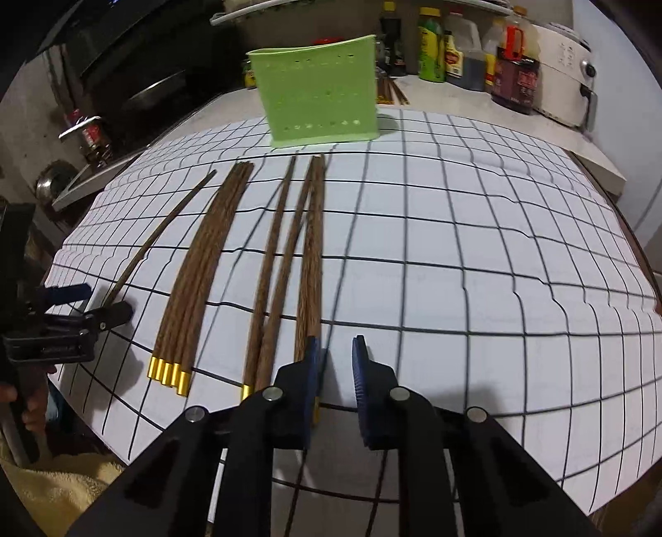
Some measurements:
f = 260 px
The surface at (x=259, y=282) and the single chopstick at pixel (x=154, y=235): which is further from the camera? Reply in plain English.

The single chopstick at pixel (x=154, y=235) sits farther back.

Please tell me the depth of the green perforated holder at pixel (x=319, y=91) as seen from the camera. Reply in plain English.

22.5 cm or so.

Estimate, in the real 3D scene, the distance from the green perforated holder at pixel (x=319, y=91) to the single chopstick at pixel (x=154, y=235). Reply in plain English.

It's about 23.8 cm.

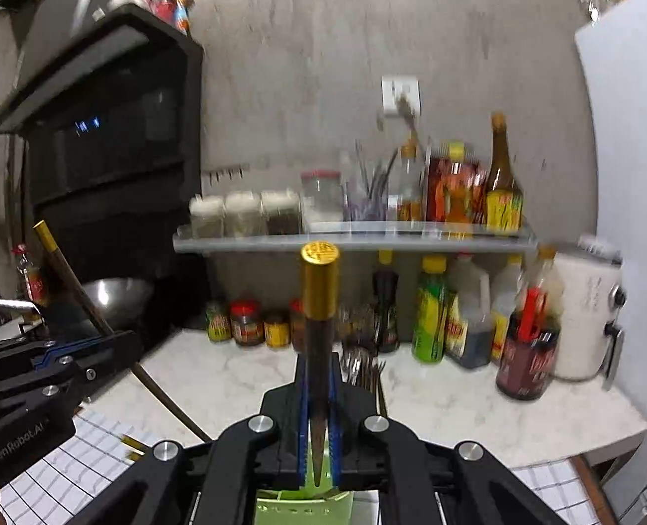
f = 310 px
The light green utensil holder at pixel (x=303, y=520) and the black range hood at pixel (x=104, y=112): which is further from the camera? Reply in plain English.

The black range hood sits farther back.

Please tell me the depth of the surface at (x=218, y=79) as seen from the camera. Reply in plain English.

68.6 cm or so.

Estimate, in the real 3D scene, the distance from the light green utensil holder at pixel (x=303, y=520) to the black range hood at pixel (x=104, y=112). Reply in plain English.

It's about 107.9 cm.

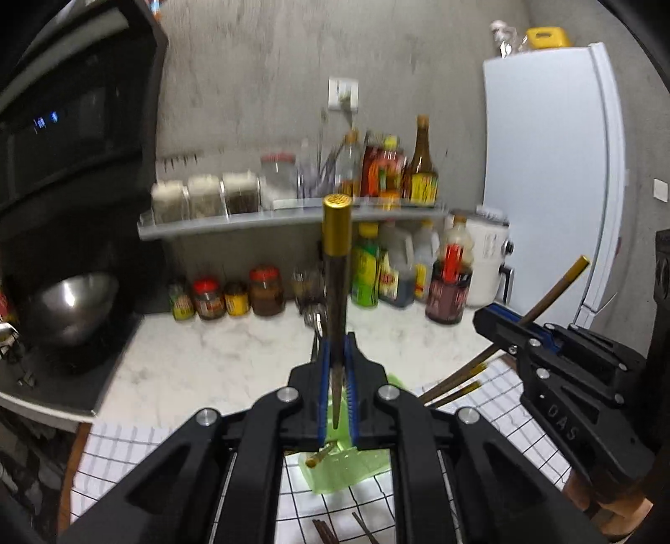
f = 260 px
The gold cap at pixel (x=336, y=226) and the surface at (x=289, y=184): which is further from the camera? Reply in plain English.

The surface at (x=289, y=184) sits farther back.

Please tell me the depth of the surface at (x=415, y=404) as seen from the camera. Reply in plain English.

7.2 cm or so.

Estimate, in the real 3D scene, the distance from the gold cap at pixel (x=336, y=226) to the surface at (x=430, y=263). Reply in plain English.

It's about 72.0 cm.

